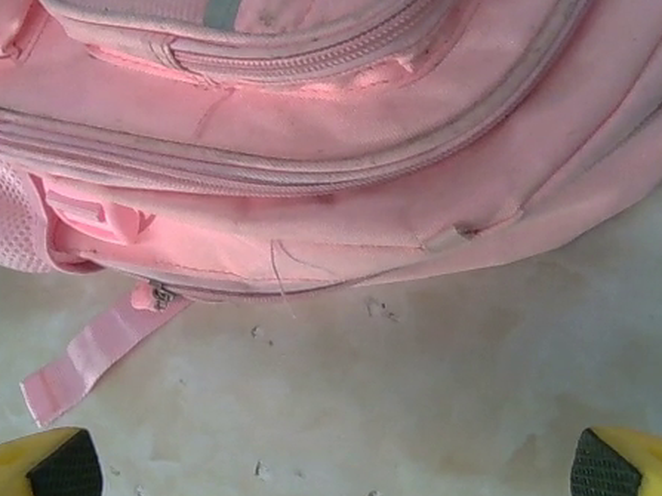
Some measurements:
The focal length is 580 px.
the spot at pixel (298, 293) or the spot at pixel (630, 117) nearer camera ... the spot at pixel (630, 117)
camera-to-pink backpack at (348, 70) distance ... 16.1 cm
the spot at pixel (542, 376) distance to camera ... 21.0 cm
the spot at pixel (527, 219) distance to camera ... 17.9 cm
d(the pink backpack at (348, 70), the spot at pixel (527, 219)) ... 7.1 cm
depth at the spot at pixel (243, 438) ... 23.6 cm
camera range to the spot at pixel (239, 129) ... 18.0 cm
